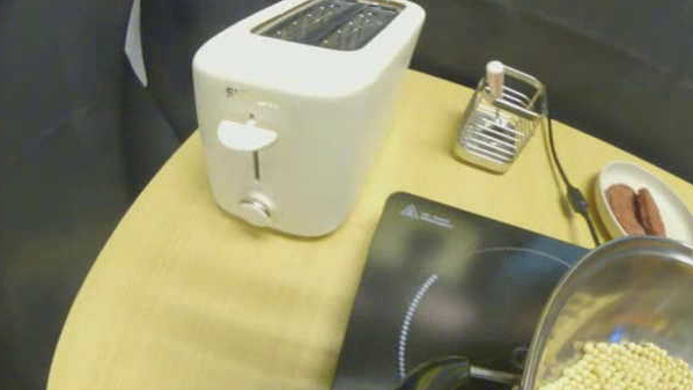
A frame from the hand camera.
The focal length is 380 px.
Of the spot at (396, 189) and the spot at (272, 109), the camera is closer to the spot at (272, 109).
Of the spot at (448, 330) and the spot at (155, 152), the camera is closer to the spot at (448, 330).
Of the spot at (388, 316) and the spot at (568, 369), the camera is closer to the spot at (568, 369).
